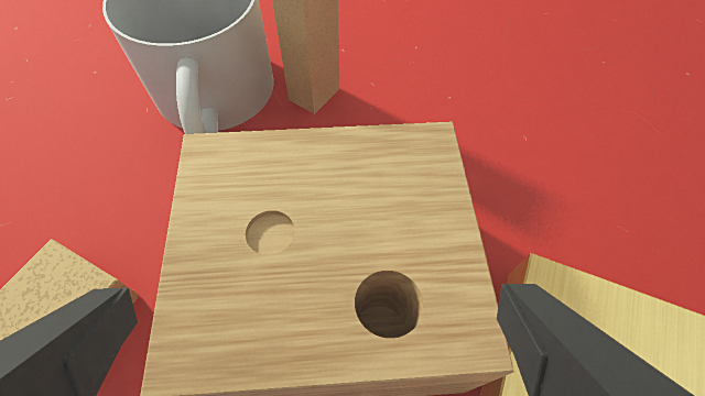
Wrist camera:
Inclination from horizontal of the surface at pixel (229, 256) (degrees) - 0°
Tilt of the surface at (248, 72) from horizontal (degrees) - 89°
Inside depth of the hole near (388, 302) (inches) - 2 inches
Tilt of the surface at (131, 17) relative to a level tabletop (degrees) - 90°
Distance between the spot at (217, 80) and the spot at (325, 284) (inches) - 6 inches
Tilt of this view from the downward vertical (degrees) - 30°
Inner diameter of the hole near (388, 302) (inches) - 1 inch
